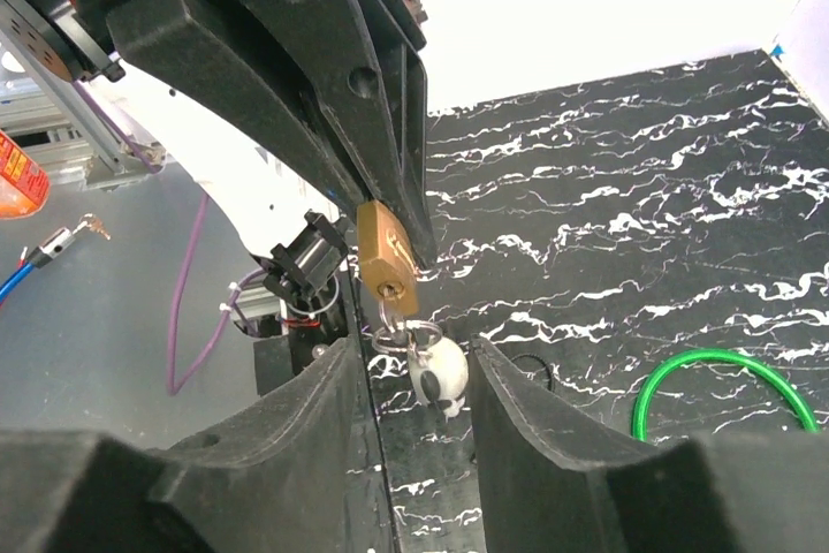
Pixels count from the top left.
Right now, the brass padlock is 1 in from the gripper tips.
